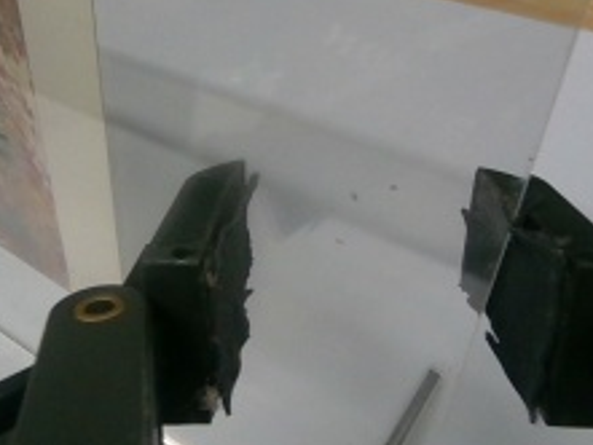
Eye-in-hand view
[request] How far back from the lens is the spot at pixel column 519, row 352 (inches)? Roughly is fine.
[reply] 3
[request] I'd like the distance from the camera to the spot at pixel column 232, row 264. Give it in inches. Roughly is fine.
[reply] 3
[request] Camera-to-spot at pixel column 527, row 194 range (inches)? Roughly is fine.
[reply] 3
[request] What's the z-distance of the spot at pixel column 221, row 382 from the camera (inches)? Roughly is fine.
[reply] 3
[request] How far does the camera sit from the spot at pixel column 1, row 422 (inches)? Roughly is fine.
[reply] 3
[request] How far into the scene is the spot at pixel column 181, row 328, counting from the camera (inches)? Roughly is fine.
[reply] 3
